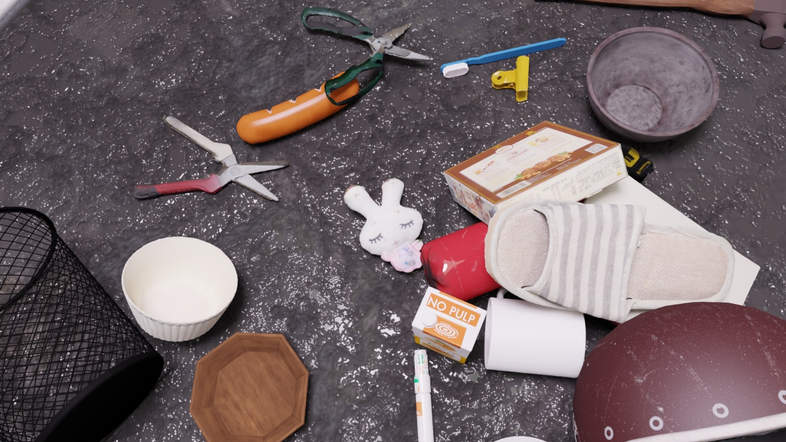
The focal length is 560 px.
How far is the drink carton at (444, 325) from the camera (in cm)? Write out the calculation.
Edges: (416, 312), (477, 338)
Physical span ≈ 6.6 cm
Span in the image = sqrt((477 - 416)^2 + (338 - 312)^2) = 66 px
Distance from the camera = focal length * physical span / span in the image = 560 * 6.6 / 66 = 56.0 cm
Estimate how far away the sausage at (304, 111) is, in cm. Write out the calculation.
Edges: (238, 135), (359, 87)
Physical span ≈ 16.4 cm
Span in the image = sqrt((359 - 238)^2 + (135 - 87)^2) = 130 px
Distance from the camera = focal length * physical span / span in the image = 560 * 16.4 / 130 = 70.6 cm
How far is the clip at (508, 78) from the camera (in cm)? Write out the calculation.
Edges: (520, 56), (520, 102)
Physical span ≈ 5.9 cm
Span in the image = 102 - 56 = 46 px
Distance from the camera = focal length * physical span / span in the image = 560 * 5.9 / 46 = 71.8 cm
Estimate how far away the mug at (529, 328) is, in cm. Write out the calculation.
Edges: (484, 333), (585, 333)
Physical span ≈ 10.7 cm
Span in the image = 585 - 484 = 101 px
Distance from the camera = focal length * physical span / span in the image = 560 * 10.7 / 101 = 59.3 cm
